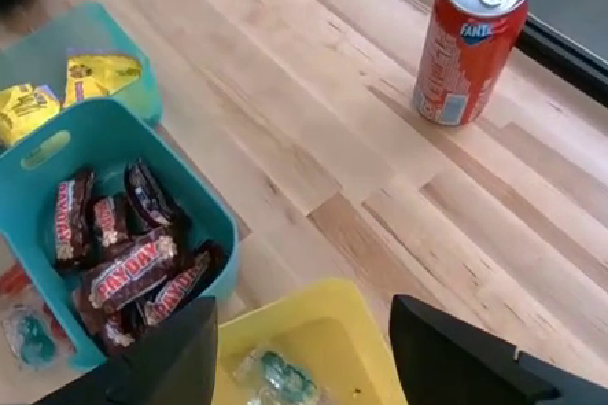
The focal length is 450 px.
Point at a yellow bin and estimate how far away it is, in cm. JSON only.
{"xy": [319, 327], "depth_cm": 35.3}
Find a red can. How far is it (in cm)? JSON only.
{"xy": [476, 17], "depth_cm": 30.3}
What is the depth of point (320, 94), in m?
0.444
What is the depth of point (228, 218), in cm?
31.0
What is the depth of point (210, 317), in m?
0.092
